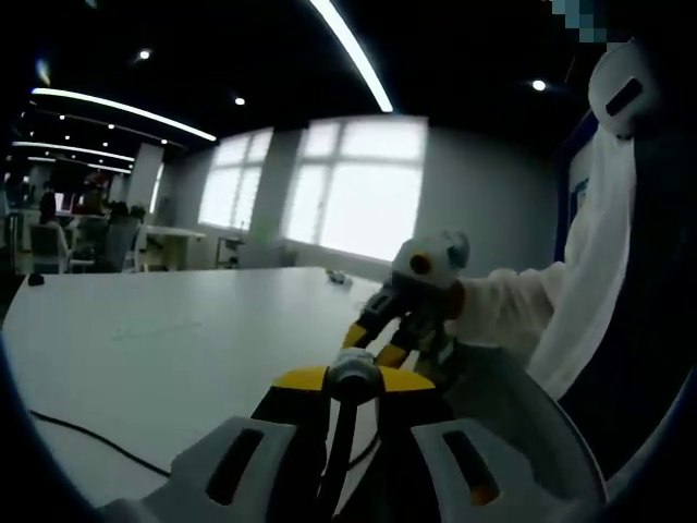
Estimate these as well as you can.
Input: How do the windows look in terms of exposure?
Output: Very bright and overexposed.
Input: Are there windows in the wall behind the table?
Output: Yes, there are.
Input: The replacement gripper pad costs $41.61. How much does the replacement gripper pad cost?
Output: $41.61
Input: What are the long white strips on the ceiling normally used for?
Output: Lighting the room.
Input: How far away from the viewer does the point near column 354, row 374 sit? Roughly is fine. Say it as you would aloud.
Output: nine centimetres
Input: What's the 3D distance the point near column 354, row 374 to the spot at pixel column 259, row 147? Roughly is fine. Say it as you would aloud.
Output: three hundred eighty-five centimetres
